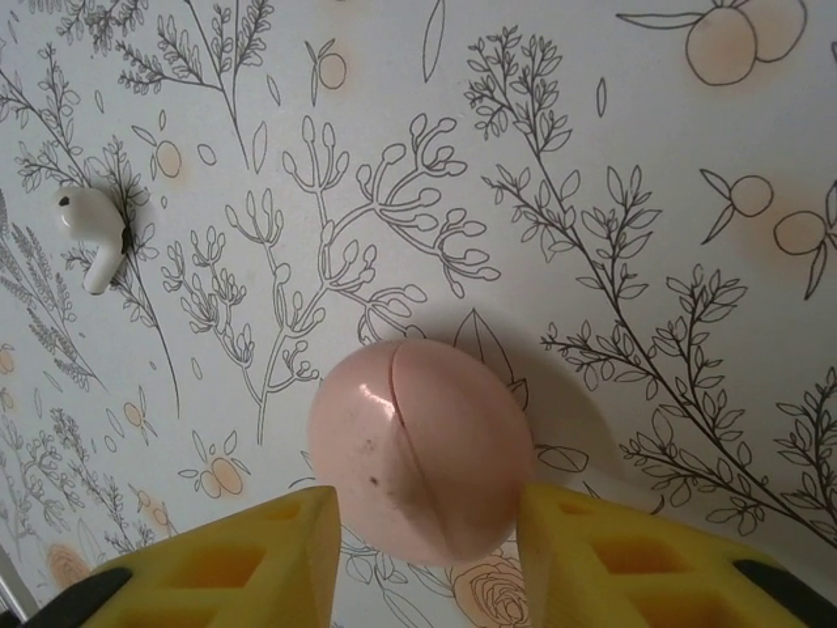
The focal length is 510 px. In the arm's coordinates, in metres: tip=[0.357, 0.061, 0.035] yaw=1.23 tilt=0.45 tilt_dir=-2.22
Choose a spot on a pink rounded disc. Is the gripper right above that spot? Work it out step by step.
Pink rounded disc: at (420, 437)
Where the gripper would land: (432, 503)
Gap right in the picture ≈ -0.002 m
Gap up in the picture ≈ 0.013 m
Picture right, in the arm's axes = (cos(yaw), sin(yaw)) = (cos(1.23), sin(1.23)) = (0.334, 0.942)
Picture up, in the arm's axes = (-sin(yaw), cos(yaw)) = (-0.942, 0.334)
Move = gap right × picture right + gap up × picture up = -0.002 × (0.334, 0.942) + 0.013 × (-0.942, 0.334) = (-0.013, 0.002) m
Target = tip + move = (0.357, 0.061) + (-0.013, 0.002) = (0.344, 0.063) m
Length of the move = √((-0.013)² + 0.002²) = 0.013 m
Lined up (within 0.02 m)? 0.013 < 0.02, so yes
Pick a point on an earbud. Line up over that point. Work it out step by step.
Earbud: at (88, 216)
Where the gripper would land: (432, 503)
Gap right in the picture ≈ -0.104 m
Gap up in the picture ≈ 0.048 m
Picture right, in the arm's axes = (cos(yaw), sin(yaw)) = (cos(1.23), sin(1.23)) = (0.334, 0.942)
Picture up, in the arm's axes = (-sin(yaw), cos(yaw)) = (-0.942, 0.334)
Move = gap right × picture right + gap up × picture up = -0.104 × (0.334, 0.942) + 0.048 × (-0.942, 0.334) = (-0.080, -0.082) m
Target = tip + move = (0.357, 0.061) + (-0.080, -0.082) = (0.277, -0.021) m
Length of the move = √((-0.080)² + (-0.082)²) = 0.115 m
Lined up already (within 0.02 m)? 0.115 ≥ 0.02, so no
